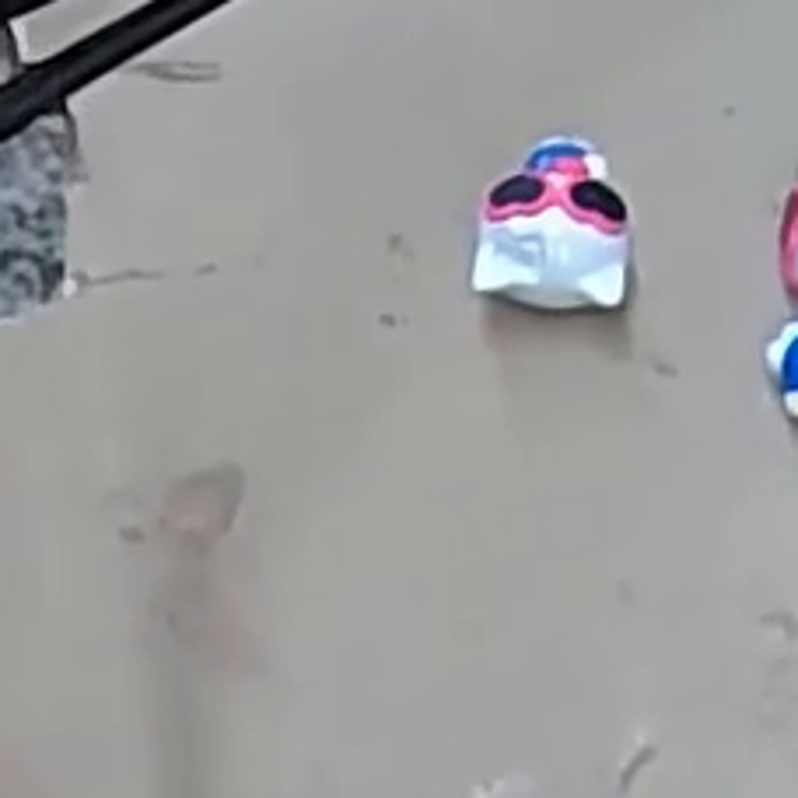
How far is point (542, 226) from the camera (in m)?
0.341
